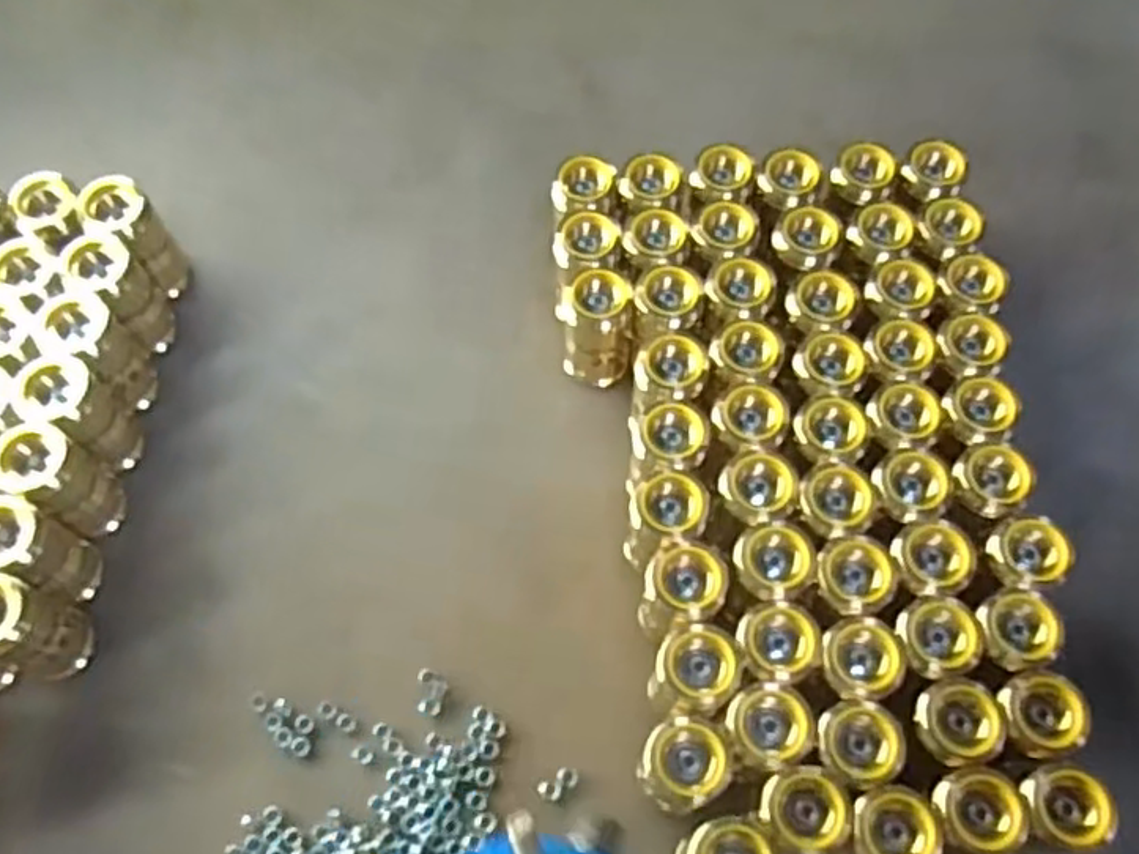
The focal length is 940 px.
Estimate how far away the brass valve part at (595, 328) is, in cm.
44.9
